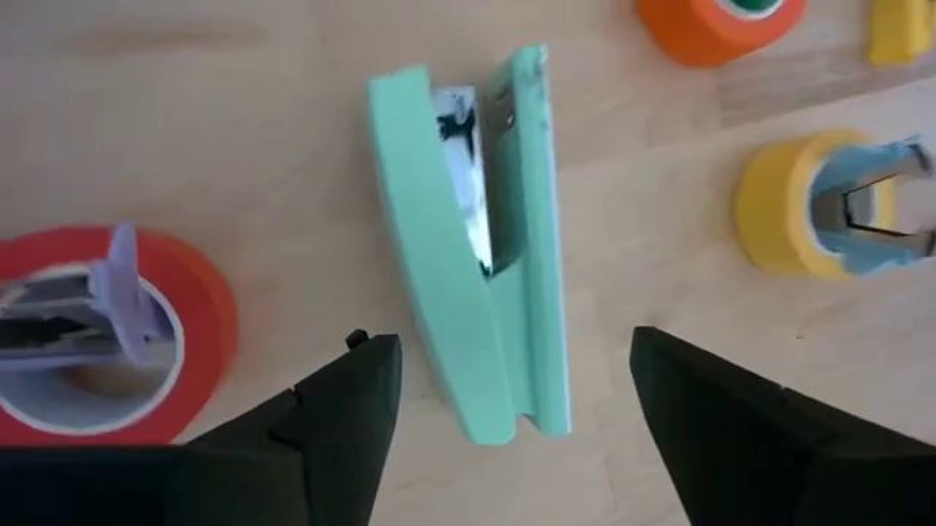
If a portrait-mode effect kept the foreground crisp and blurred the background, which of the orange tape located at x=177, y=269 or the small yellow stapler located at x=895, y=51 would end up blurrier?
The small yellow stapler.
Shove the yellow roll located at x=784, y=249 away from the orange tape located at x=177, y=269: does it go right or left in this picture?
Right.
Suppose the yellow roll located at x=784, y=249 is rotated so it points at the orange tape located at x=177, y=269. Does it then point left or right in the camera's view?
Left.
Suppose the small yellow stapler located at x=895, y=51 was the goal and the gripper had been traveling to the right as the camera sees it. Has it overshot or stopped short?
Stopped short.
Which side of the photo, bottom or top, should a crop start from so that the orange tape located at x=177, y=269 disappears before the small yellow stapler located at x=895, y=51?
Bottom.
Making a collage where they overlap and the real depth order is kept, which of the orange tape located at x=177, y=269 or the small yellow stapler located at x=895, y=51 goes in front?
The orange tape.
